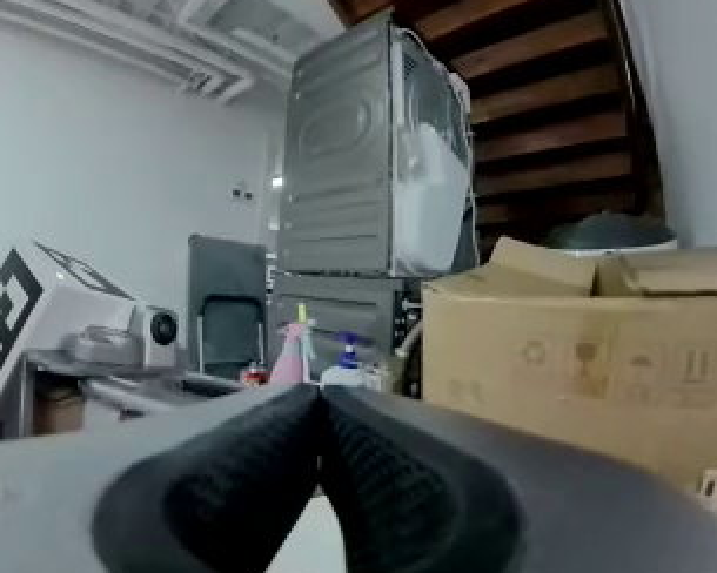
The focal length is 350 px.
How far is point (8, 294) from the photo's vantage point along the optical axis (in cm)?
12.6

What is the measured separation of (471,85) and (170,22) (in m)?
2.151

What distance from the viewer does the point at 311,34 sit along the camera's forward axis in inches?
82.09

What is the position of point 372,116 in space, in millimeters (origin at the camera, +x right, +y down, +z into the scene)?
(50, -507, 982)

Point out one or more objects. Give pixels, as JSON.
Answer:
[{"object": "small pale-capped bottle", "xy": [713, 496]}]

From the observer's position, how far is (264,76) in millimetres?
2343

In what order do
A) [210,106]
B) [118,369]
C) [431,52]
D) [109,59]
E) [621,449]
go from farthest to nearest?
[210,106] > [109,59] > [431,52] > [621,449] > [118,369]

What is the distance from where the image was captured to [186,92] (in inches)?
89.84

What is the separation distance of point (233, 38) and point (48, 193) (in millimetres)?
1585

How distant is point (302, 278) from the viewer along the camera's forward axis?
3.801 ft

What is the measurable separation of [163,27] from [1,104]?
1.281 meters

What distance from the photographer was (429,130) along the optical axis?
104.0cm

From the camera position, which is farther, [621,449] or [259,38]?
[259,38]

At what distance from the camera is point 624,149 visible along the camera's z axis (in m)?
1.724

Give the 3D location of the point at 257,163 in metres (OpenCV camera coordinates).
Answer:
(-0.861, -1.038, 2.810)

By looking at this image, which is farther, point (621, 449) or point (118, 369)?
point (621, 449)

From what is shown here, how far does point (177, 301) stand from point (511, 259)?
2265mm

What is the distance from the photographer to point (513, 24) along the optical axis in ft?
4.596
